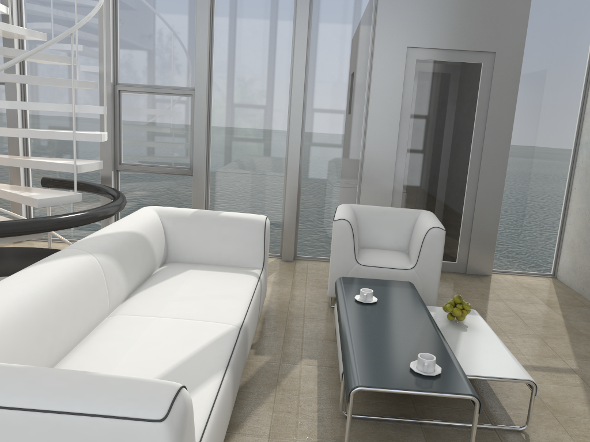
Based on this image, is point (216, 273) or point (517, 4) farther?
point (517, 4)

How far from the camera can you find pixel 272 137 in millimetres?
4976

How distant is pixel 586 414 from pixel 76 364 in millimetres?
2494

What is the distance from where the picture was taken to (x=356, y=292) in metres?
3.12

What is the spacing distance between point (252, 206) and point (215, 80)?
1265mm

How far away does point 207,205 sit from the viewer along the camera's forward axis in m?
5.13

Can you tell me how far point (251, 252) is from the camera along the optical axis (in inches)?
140

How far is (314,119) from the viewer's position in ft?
16.2

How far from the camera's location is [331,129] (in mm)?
4936

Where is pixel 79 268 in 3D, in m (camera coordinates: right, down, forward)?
(-0.99, 0.22, 2.35)

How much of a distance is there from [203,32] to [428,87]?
2.14 meters

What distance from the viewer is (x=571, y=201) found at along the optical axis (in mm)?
4894

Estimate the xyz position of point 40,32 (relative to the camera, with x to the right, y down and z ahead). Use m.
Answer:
(-2.22, -1.64, 4.44)

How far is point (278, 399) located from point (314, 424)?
10.5 inches

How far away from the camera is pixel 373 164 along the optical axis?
16.0 ft

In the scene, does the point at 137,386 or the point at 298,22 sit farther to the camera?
the point at 298,22

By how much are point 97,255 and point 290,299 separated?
182 cm

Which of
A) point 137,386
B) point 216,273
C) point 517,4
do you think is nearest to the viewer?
point 137,386

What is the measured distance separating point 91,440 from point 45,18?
4746 mm

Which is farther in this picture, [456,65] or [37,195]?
[456,65]

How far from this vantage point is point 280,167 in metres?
5.03

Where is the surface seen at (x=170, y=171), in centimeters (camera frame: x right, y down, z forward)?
(-123, -49, 505)

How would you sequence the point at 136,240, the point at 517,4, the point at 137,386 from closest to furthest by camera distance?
the point at 137,386
the point at 136,240
the point at 517,4
